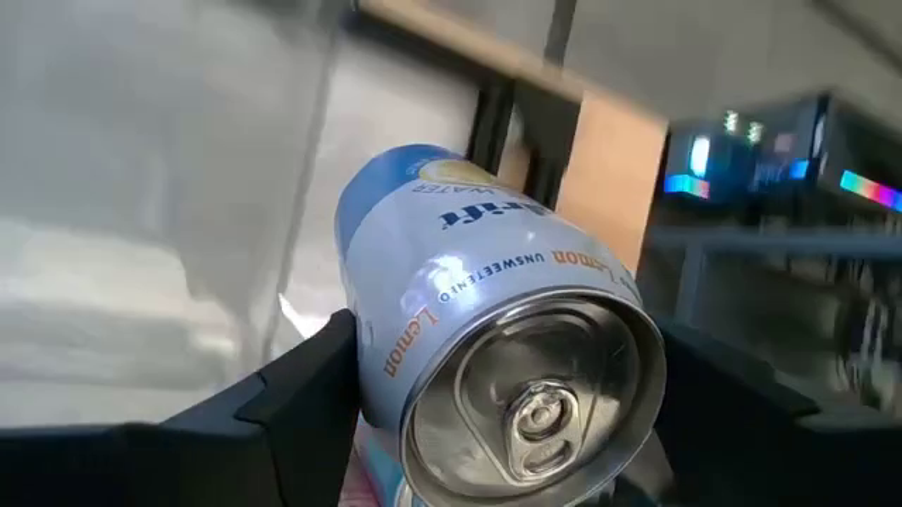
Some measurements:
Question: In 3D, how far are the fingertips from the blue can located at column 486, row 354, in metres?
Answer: 0.024 metres

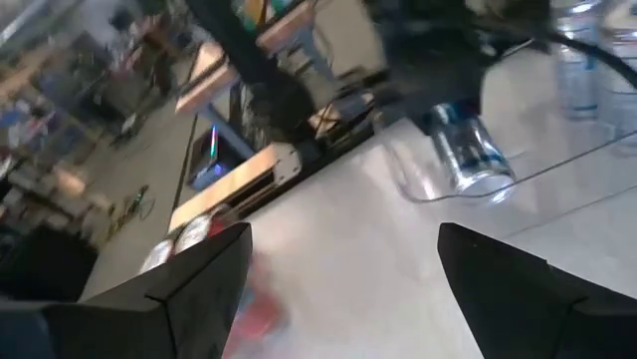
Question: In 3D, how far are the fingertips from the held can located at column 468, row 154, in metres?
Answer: 0.237 metres

